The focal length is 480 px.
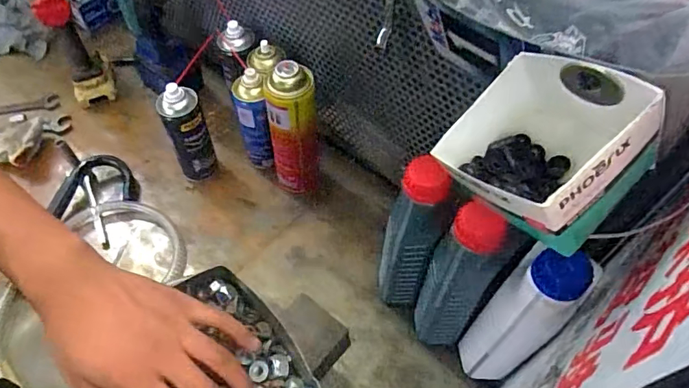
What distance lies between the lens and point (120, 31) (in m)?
0.988

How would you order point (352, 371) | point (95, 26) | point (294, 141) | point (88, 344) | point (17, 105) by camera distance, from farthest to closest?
point (95, 26) > point (17, 105) > point (294, 141) > point (352, 371) > point (88, 344)

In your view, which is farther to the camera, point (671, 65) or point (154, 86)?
point (154, 86)

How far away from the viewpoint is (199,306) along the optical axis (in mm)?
376

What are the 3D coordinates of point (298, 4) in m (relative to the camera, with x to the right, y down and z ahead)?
(-0.071, -0.281, 0.726)

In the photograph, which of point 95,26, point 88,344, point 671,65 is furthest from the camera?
point 95,26

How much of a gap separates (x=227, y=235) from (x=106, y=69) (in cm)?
44.5

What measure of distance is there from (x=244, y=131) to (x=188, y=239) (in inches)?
7.51

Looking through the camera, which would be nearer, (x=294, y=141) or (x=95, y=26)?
(x=294, y=141)

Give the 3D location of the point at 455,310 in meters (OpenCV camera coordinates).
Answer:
(0.125, 0.135, 0.572)

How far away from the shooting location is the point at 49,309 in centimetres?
33.1

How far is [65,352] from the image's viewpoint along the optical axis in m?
0.325

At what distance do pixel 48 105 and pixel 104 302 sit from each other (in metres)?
0.727

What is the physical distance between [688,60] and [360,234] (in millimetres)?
527

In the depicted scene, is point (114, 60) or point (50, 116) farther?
point (114, 60)

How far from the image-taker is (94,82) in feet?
2.876

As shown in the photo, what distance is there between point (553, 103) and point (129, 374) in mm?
362

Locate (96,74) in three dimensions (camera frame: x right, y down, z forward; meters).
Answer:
(-0.475, -0.228, 0.886)

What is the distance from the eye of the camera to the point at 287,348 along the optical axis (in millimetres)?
399

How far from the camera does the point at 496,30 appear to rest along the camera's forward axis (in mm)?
352

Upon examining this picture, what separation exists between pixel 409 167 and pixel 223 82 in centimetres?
50.2

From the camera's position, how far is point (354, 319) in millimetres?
687

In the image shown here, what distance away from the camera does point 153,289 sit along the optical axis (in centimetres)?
37.5
